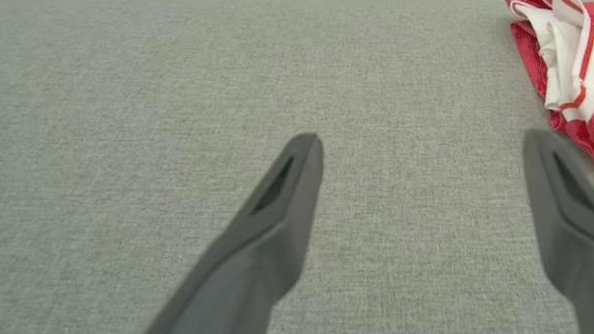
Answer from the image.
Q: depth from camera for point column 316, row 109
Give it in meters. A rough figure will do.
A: 0.29
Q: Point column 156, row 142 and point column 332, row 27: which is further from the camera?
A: point column 332, row 27
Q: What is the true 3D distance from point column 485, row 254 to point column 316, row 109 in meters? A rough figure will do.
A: 0.13
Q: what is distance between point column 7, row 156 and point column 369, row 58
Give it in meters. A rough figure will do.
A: 0.20
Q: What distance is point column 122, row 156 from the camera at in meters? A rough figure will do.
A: 0.27
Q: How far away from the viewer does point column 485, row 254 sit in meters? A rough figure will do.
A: 0.21
